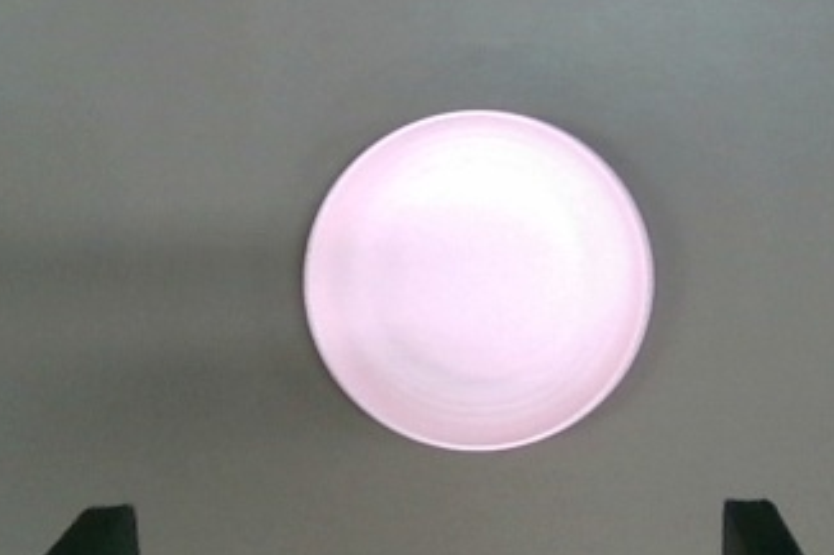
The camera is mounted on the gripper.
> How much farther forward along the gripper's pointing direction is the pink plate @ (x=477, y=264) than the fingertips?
around 41.2 cm
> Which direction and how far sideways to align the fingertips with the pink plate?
right by 0.3 cm
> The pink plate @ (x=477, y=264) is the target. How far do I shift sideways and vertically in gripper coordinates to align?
right by 0.3 cm, then down by 4.9 cm
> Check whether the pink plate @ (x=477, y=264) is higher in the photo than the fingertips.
yes
